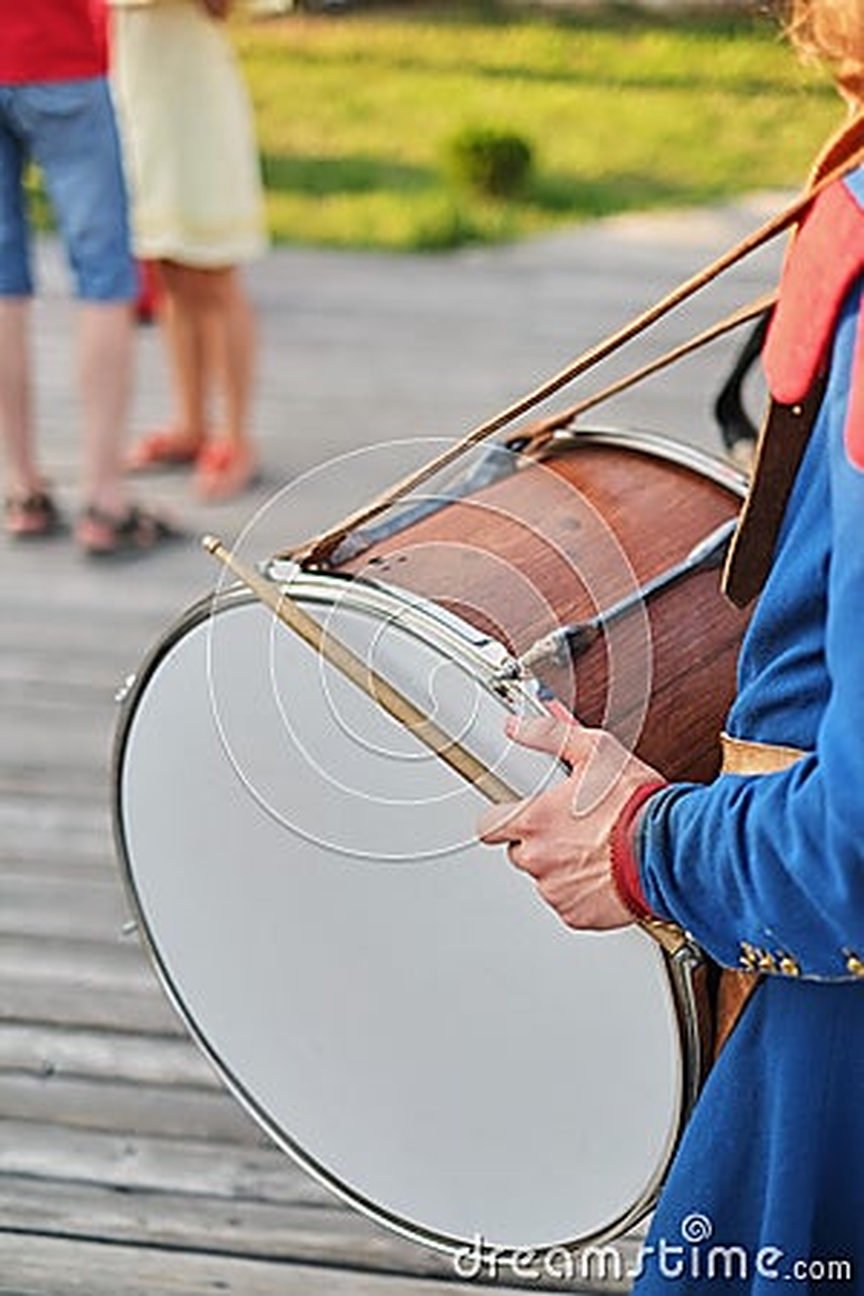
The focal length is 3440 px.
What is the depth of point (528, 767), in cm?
229.3
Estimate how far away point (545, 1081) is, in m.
2.508
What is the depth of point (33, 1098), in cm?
323.0
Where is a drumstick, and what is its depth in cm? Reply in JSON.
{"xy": [398, 704], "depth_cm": 236.3}
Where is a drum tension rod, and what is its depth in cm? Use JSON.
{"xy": [617, 612], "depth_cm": 242.0}
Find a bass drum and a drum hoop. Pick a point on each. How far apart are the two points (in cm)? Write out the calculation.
Bass drum: at (398, 874), depth ≈ 250.5 cm
Drum hoop: at (528, 695), depth ≈ 231.7 cm
Offset across the image ≈ 16.0 cm
Depth offset = 250.5 - 231.7 = 18.8 cm
Total distance = √(offset across the image² + depth offset²) = √(16.0² + 18.8²) = 24.7 cm
